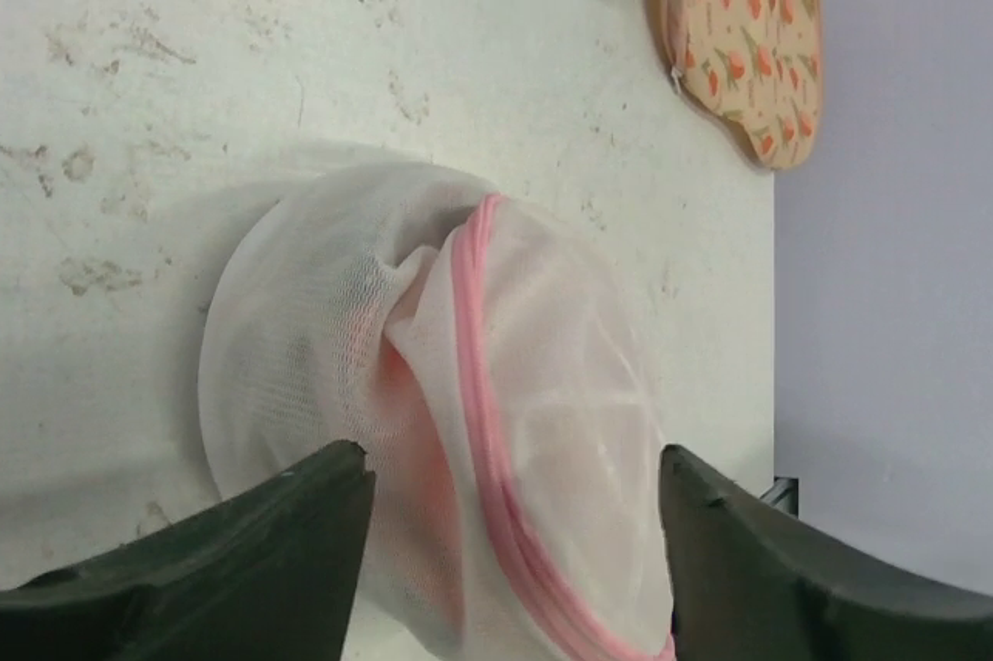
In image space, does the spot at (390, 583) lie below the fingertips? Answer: Yes.
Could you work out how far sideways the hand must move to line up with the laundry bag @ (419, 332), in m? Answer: From here, 0.022 m to the left.
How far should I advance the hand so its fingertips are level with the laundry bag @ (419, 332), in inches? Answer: 1.1 in from the fingertips.
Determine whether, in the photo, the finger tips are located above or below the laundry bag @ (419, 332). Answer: The finger tips appear below the laundry bag @ (419, 332) in the photo.
